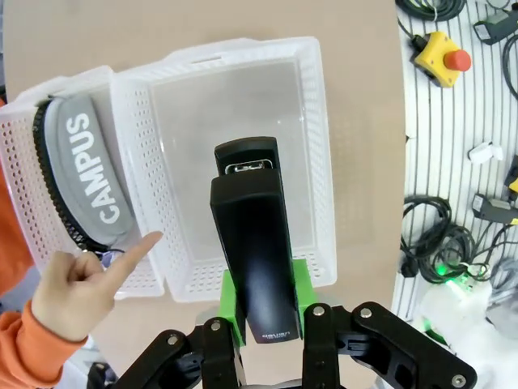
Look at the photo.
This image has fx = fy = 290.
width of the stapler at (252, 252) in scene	27 mm
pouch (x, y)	(85, 174)
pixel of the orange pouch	Not in this picture
